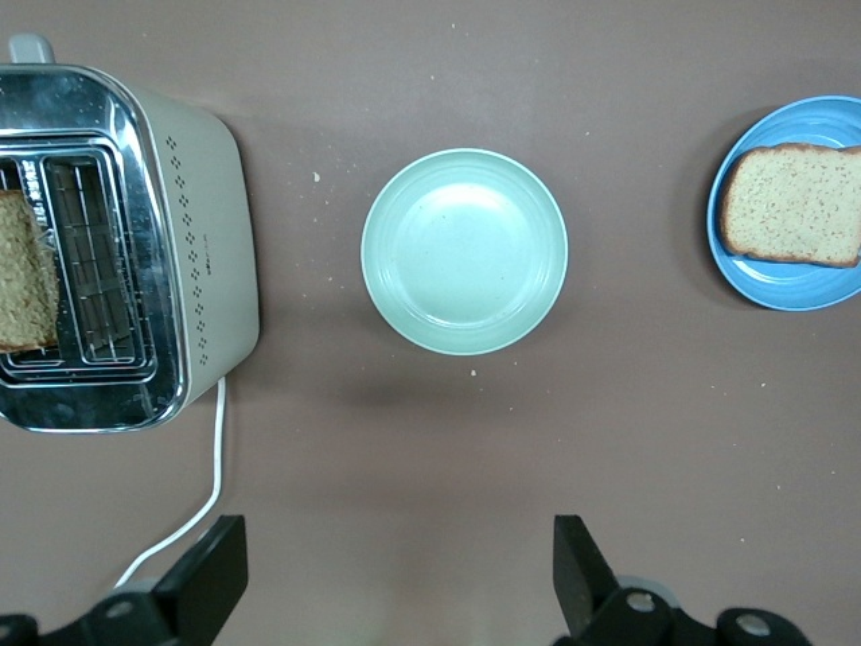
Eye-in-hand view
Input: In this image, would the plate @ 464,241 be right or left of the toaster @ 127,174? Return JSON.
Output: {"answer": "right"}
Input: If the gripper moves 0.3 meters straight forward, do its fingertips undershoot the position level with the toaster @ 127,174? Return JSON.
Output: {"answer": false}
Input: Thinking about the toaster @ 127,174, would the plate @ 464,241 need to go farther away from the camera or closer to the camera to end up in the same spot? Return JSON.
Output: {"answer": "closer"}
